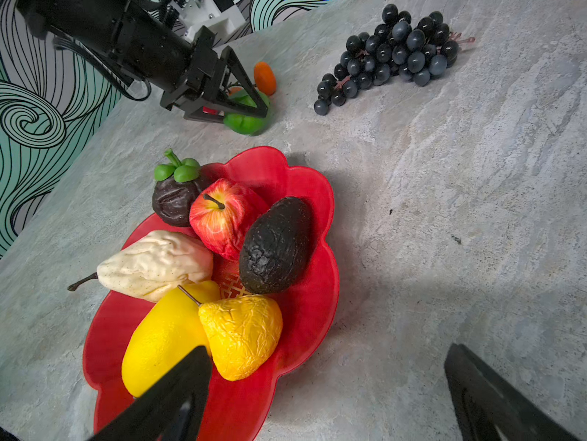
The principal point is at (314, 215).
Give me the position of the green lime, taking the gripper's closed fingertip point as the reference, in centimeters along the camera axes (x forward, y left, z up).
(25.1, 11.4, 17.4)
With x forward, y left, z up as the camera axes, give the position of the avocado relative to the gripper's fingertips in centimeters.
(9.7, 3.9, 3.0)
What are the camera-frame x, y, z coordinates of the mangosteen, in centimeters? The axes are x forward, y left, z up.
(23.7, 14.8, 1.3)
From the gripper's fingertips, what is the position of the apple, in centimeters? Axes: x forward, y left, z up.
(11.6, 9.0, 5.0)
